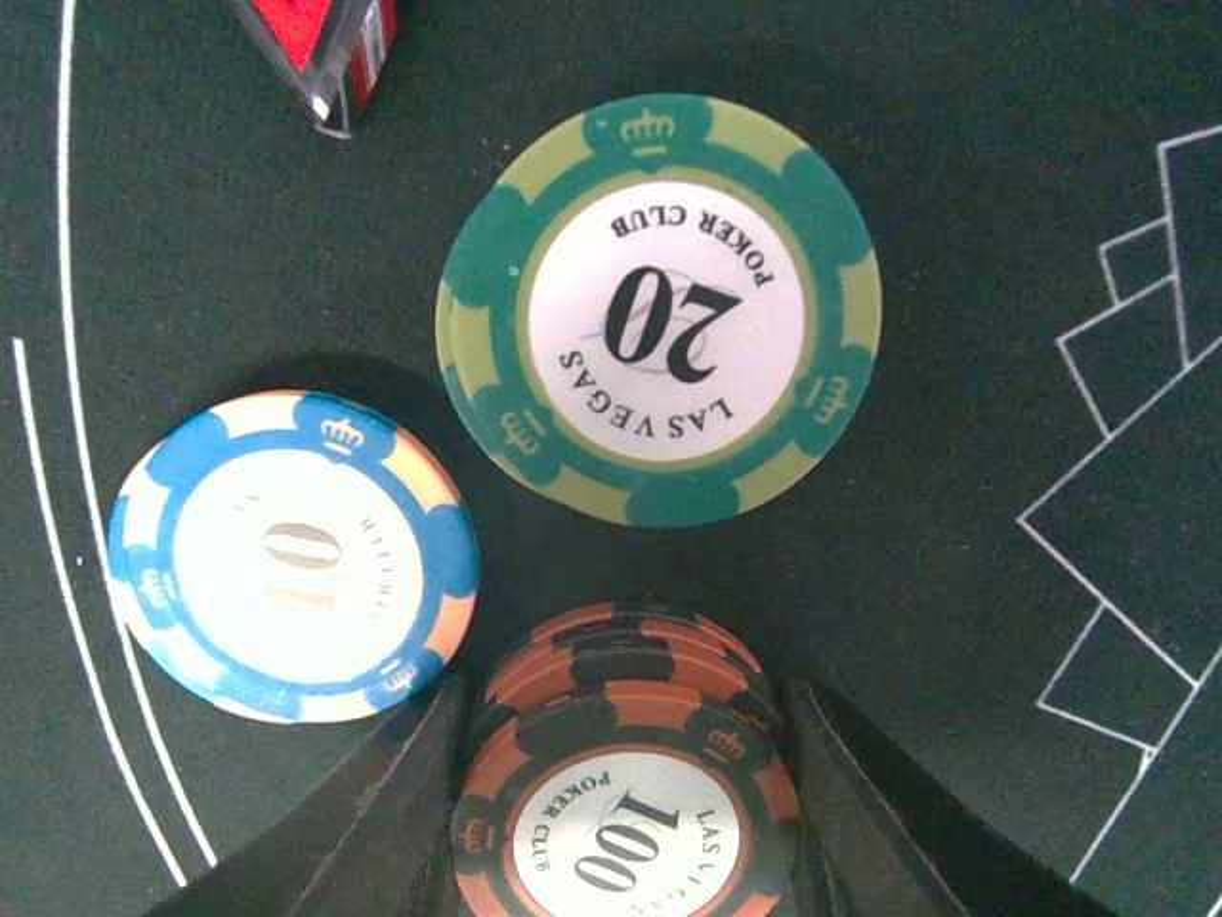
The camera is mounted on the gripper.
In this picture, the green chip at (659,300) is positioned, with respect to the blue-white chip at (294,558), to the right.
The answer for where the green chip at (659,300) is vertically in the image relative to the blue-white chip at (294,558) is up.
